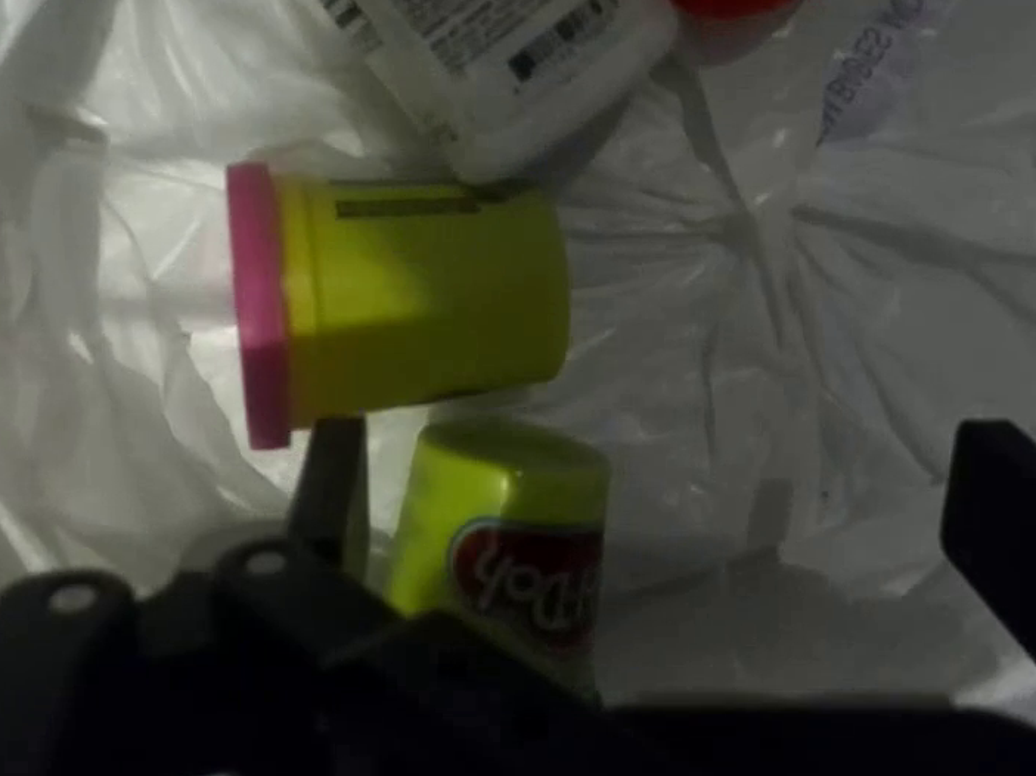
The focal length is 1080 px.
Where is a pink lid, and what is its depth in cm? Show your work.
Pixel: (247, 180)
Endpoints: (250, 162), (270, 449)
Size in the image = sqrt((270 - 250)^2 + (449 - 162)^2) = 288 px
True size ≈ 4.7 cm
Depth = focal length * true size / size in the image = 1080 * 4.7 / 288 = 17.6 cm
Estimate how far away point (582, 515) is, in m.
0.185
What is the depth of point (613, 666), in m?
0.229
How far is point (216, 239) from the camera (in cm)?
20.2
